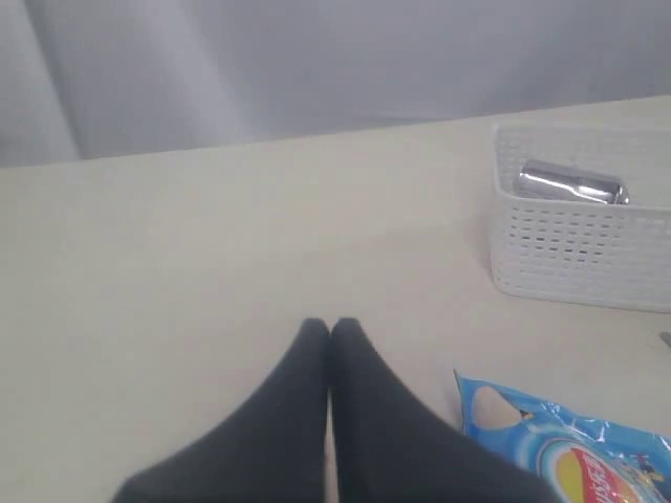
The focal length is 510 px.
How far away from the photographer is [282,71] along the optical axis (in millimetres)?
676

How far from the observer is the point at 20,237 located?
1.639 ft

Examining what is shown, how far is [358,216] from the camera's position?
20.21 inches

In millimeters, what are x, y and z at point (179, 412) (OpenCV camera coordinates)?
(-96, 115, 326)

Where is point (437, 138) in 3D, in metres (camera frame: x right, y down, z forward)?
(0.134, -0.115, 0.665)

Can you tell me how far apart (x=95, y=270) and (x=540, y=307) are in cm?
36.8

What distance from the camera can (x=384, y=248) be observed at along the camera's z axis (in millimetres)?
465

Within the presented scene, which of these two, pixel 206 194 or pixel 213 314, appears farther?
pixel 206 194

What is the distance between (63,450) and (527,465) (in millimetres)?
259

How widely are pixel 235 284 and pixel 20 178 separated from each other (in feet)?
1.139

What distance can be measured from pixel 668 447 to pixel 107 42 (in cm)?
65.1

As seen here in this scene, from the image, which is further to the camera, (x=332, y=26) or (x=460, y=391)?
(x=332, y=26)

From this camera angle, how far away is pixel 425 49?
2.302ft

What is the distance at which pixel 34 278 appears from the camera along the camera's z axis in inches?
17.53

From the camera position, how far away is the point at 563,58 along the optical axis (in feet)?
2.478

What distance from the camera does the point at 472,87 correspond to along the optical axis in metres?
0.750

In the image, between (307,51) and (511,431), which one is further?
(307,51)
